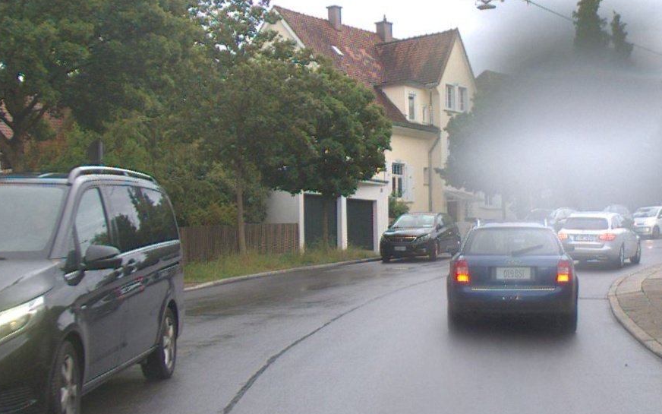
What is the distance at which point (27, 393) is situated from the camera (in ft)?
26.9

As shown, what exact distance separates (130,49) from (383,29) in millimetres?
43181

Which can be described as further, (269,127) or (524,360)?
(269,127)

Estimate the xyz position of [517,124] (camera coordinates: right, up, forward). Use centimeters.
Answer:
(775, 328, 5052)

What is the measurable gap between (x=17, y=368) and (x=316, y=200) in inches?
1498

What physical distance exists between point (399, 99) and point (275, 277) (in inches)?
1054

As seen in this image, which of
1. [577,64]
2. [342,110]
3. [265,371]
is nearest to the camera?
[265,371]

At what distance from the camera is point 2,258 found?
29.1 ft

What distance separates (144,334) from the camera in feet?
34.8

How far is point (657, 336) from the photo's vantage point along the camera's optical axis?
585 inches

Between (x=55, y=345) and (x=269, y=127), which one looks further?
(x=269, y=127)

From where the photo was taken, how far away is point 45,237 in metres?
10.1

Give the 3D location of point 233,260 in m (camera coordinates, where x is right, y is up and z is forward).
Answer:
(-2.51, -1.34, 32.38)

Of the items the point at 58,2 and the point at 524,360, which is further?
the point at 58,2

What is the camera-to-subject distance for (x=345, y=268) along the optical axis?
113 feet

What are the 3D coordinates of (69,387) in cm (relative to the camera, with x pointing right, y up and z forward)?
(-177, -117, 861)

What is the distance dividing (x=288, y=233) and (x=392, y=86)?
15676 mm

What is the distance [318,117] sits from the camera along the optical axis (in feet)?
107

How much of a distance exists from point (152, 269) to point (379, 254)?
98.2ft

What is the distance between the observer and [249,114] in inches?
1284

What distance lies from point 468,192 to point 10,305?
51.5 metres

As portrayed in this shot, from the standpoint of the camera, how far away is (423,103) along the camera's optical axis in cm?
5769

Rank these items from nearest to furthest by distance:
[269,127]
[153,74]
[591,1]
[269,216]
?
[153,74]
[269,127]
[269,216]
[591,1]
